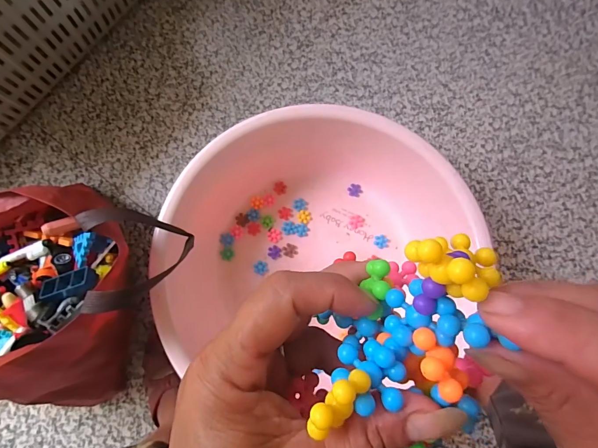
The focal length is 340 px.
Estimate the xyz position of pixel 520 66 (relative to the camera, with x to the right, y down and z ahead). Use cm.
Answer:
(48.7, -35.0, 77.0)

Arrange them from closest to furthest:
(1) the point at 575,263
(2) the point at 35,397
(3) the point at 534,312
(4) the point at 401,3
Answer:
(3) the point at 534,312 → (2) the point at 35,397 → (1) the point at 575,263 → (4) the point at 401,3

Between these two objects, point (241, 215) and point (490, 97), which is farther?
point (490, 97)

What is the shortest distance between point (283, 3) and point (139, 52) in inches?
13.74

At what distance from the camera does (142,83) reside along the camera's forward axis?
739 mm

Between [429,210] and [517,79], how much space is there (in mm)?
425

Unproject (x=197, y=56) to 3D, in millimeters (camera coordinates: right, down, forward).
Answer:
(-227, -375, 748)

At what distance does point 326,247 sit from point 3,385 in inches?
20.65

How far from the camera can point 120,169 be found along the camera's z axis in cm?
70.4

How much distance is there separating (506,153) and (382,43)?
35.7cm

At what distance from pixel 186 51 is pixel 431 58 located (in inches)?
21.46

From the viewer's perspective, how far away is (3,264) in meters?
0.46

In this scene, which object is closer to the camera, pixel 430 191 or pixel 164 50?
pixel 430 191

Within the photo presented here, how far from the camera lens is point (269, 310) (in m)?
0.12

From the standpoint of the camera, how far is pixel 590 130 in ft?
2.46

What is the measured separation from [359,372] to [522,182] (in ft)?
2.46

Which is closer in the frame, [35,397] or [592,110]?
[35,397]

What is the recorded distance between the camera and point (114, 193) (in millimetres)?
693

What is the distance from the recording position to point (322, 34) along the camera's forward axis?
0.77 meters

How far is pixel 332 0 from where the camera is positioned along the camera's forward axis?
783 millimetres

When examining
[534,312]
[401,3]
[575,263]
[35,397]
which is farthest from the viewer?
[401,3]

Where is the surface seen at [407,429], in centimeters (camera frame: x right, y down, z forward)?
(3.7, 7.0, 12.2)

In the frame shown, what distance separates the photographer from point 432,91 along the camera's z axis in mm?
749
